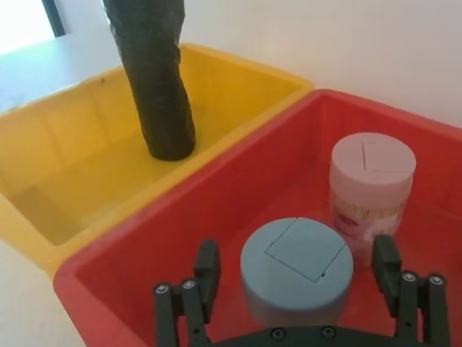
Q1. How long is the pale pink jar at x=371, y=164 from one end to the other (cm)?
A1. approx. 8.9 centimetres

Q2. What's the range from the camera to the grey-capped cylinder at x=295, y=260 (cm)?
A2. approx. 16.0 centimetres

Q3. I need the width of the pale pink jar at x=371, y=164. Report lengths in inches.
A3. approx. 1.6 inches

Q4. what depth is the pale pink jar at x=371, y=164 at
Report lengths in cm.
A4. approx. 21.0 centimetres

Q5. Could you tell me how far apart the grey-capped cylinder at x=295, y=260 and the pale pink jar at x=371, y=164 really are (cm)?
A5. approx. 7.9 centimetres

